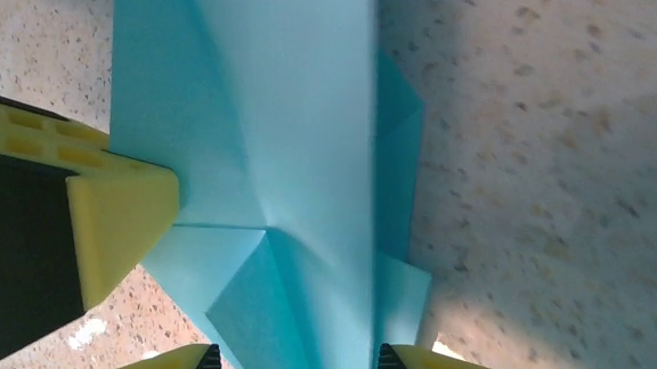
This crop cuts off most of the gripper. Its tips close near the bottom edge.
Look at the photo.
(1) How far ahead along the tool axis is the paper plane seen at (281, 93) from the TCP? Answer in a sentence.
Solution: The approach depth from the fingertips to the paper plane seen at (281, 93) is about 50 mm.
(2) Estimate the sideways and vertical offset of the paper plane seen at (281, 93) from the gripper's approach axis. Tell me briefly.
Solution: Move 5 mm to the left and 45 mm up.
